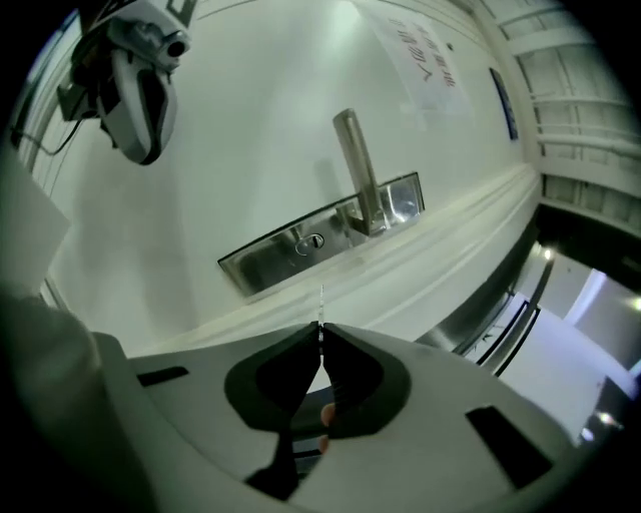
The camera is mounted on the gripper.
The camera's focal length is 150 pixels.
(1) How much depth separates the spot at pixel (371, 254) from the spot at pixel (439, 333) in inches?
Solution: Measured from the camera, the spot at pixel (439, 333) sits behind the spot at pixel (371, 254) by 3.6 inches.
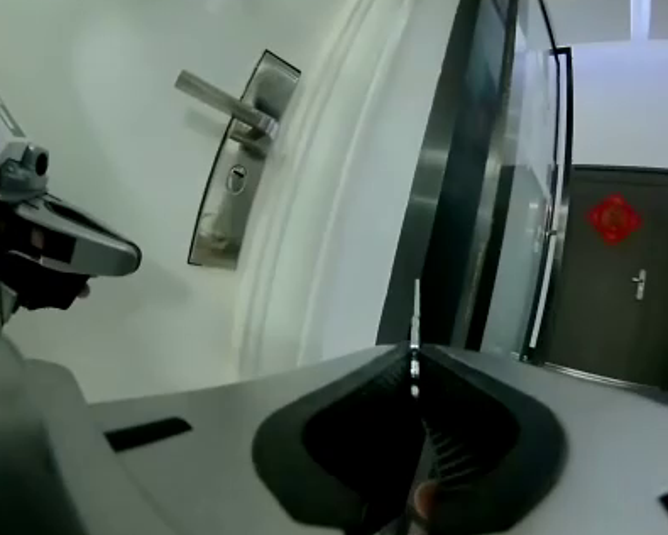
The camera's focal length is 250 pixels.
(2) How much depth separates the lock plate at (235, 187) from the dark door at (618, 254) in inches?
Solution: Measured from the camera, the dark door at (618, 254) sits behind the lock plate at (235, 187) by 44.1 inches.
